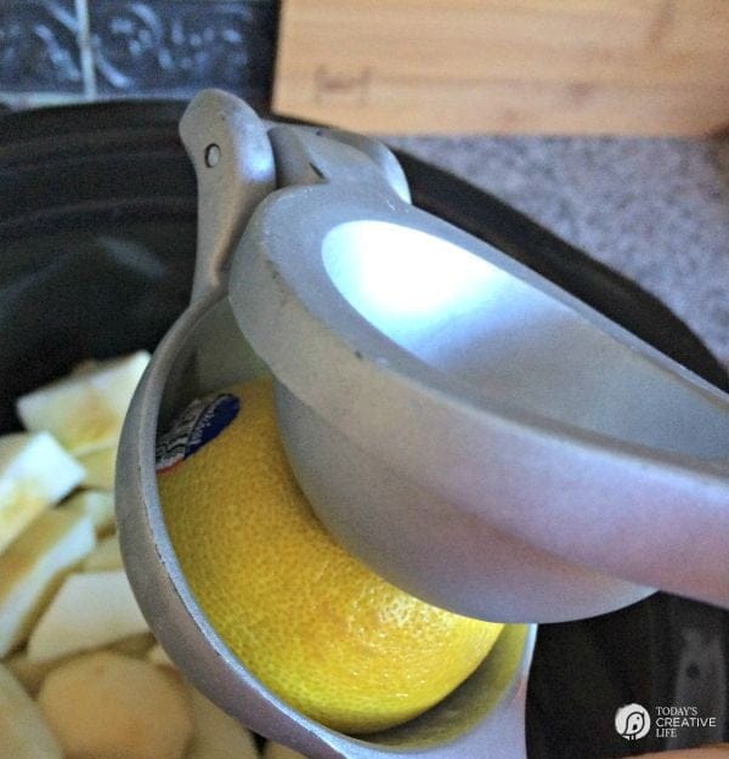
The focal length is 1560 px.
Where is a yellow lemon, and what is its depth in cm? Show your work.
Pixel: (299, 577)
Edges: (173, 429), (418, 713)
Apparent span = √((418 − 173)² + (713 − 429)²) = 375 px
Actual span ≈ 6.1 cm
Distance = focal length × actual span ÷ apparent span = 1560 × 6.1 ÷ 375 = 25.4 cm
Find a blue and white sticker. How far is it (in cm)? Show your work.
Pixel: (196, 429)
Edges: (156, 465), (233, 395)
Apparent span = √((233 − 156)² + (465 − 395)²) = 104 px
Actual span ≈ 1.8 cm
Distance = focal length × actual span ÷ apparent span = 1560 × 1.8 ÷ 104 = 27.0 cm
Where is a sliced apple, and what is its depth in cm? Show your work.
Pixel: (85, 403)
Edges: (28, 429), (148, 360)
Apparent span = √((148 − 28)² + (429 − 360)²) = 138 px
Actual span ≈ 3.0 cm
Distance = focal length × actual span ÷ apparent span = 1560 × 3.0 ÷ 138 = 33.9 cm
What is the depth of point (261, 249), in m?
0.219
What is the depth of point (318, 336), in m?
0.206
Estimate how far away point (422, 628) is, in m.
0.254
